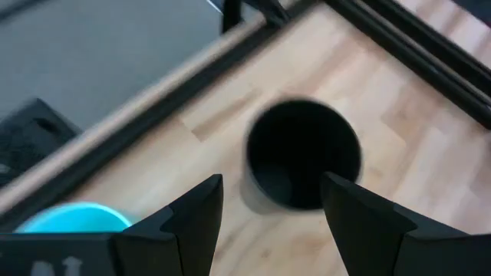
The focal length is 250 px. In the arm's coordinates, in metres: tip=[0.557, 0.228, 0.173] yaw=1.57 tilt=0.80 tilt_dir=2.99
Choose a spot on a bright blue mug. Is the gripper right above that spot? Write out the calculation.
Bright blue mug: pixel (73, 218)
Going straight down, the gripper lands at: (234, 225)
Offset right in the image ≈ -0.117 m
Offset up in the image ≈ -0.007 m, after correcting for the viewing angle (in raw pixels, the point is above the landing spot)
Image right, in the arm's axes = (cos(yaw), sin(yaw)) = (cos(1.57), sin(1.57)) = (0.001, 1.000)
Image up, in the arm's axes = (-sin(yaw), cos(yaw)) = (-1.000, 0.001)
Move = offset right × image right + offset up × image up = -0.117 × (0.001, 1.000) + (-0.007) × (-1.000, 0.001) = (0.007, -0.117) m
Goal = tip + move = (0.557, 0.228) + (0.007, -0.117) = (0.564, 0.111) m
Length of the move = √(0.007² + (-0.117)²) = 0.117 m
Lined up (within 0.02 m)? 0.117 ≥ 0.02, so no
